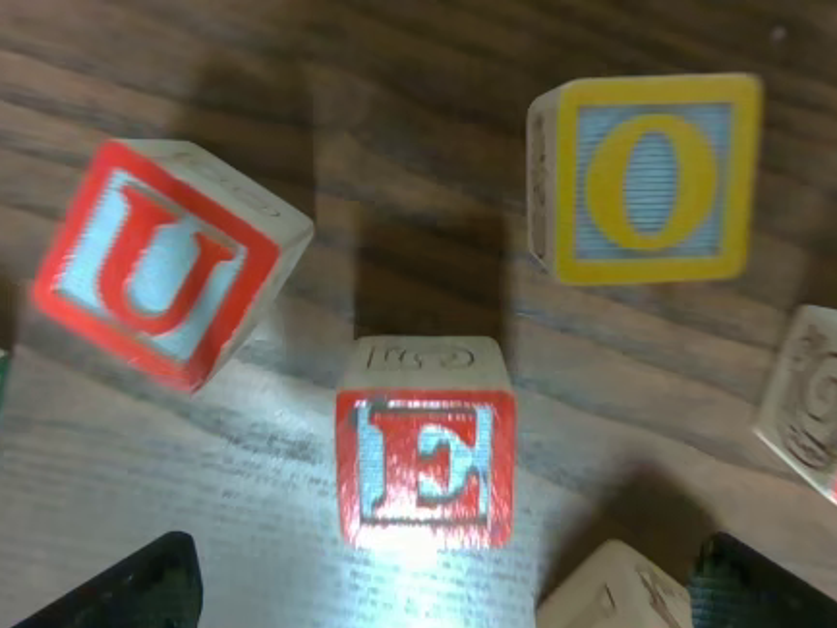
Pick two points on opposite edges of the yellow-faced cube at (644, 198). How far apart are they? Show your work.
True size ≈ 2.9 cm
Edge pixels: (644, 78), (644, 281)
Size in the image = 281 − 78 = 203 px
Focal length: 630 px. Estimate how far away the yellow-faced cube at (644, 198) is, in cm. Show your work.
Distance = focal length × true size / size in the image = 630 × 2.9 / 203 = 9.0 cm
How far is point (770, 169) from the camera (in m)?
0.122
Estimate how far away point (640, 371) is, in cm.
13.4
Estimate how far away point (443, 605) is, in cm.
15.2
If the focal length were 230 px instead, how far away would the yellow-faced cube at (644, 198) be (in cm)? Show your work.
Distance = focal length × true size / size in the image = 230 × 2.9 / 203 = 3.3 cm
